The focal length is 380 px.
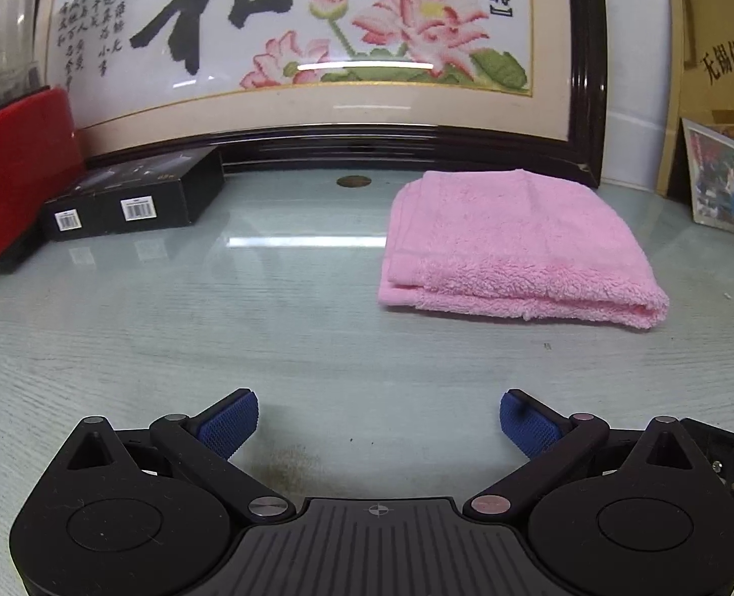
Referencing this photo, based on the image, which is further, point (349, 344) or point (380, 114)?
point (380, 114)

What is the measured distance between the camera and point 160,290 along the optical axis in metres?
0.222

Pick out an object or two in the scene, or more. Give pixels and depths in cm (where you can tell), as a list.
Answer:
- pink towel (512,247): 19.9 cm
- red box (13,166)

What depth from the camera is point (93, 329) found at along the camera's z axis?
0.635 feet

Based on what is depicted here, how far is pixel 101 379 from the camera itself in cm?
16.2

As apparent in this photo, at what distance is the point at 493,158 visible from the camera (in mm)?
348

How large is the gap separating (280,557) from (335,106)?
15.14 inches

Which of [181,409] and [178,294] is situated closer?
[181,409]

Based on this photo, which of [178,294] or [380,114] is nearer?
[178,294]

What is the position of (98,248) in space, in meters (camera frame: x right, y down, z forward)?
(-0.241, -0.046, 0.274)

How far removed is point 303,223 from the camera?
28.4cm

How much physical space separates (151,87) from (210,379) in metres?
0.390

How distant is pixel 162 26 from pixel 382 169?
1.084ft

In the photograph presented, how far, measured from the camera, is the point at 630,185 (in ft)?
1.235

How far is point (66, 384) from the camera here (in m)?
0.157

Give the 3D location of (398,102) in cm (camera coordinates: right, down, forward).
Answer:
(3.0, -19.7, 34.2)

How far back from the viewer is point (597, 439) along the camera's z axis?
75mm
